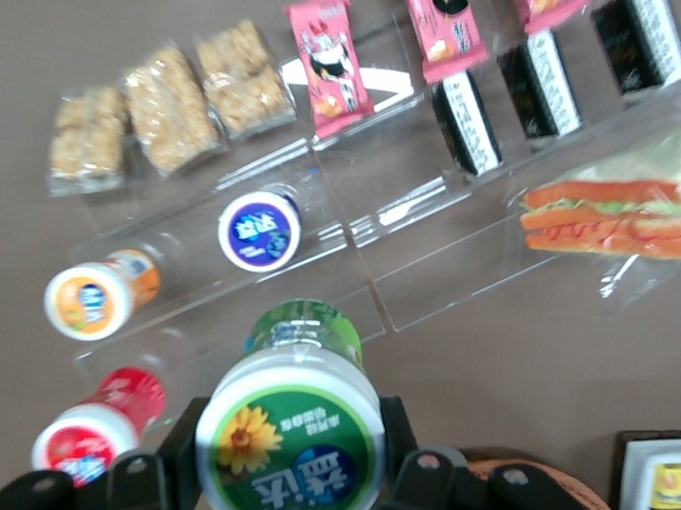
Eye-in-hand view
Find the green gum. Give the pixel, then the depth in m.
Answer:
column 290, row 449, 0.128 m
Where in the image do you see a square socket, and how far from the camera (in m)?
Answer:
Not in this picture.
